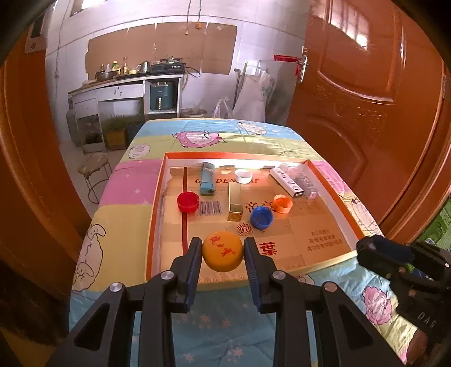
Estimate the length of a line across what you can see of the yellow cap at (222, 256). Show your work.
Actual span ~ 3.0 cm
Edge pixels: (222, 230), (222, 272)
Span in pixels = 272 - 230 = 42 px
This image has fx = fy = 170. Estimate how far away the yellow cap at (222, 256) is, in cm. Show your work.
Distance from the camera = focal length * actual span / span in pixels = 170 * 3.0 / 42 = 12.1 cm
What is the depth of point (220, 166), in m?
0.323
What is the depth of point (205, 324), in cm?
13.7
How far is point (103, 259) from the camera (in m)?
0.162
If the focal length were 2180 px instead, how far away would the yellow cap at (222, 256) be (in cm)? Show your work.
Distance from the camera = focal length * actual span / span in pixels = 2180 * 3.0 / 42 = 155.7 cm
